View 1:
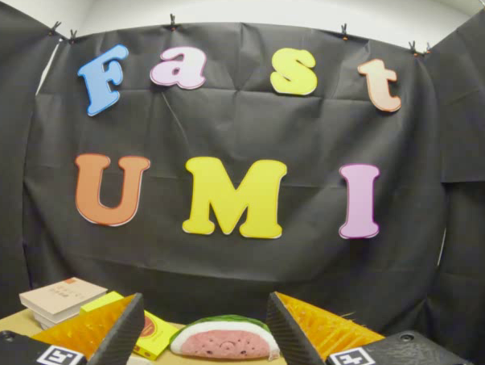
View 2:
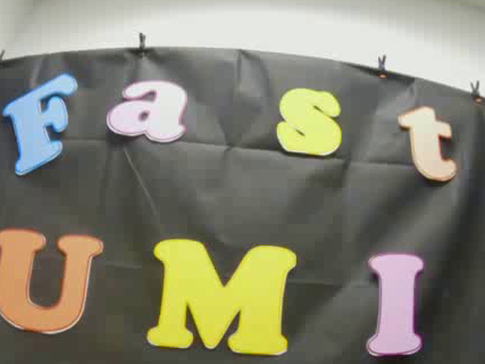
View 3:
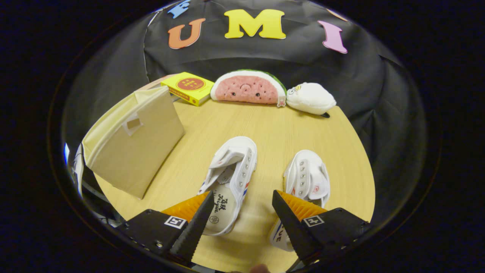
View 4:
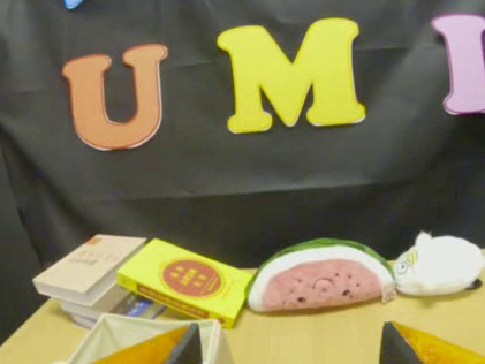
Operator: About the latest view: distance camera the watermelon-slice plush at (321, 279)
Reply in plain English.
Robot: Approximately 66.5 cm.
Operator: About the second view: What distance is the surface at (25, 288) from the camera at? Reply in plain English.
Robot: About 81.0 cm from the camera.
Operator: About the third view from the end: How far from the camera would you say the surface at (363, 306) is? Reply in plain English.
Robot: 83.4 cm from the camera.
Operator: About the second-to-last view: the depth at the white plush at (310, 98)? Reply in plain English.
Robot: Somewhere near 36.3 cm.
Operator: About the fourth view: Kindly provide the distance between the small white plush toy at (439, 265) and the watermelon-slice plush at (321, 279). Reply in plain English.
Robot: It's about 23.3 cm.
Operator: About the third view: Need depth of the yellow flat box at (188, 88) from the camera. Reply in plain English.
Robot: Roughly 45.0 cm.
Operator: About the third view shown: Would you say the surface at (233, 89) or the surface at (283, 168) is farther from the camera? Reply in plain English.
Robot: That would be the surface at (233, 89).
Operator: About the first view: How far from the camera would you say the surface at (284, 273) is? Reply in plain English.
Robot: Somewhere near 84.8 cm.
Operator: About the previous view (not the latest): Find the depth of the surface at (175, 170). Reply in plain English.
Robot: About 24.5 cm.
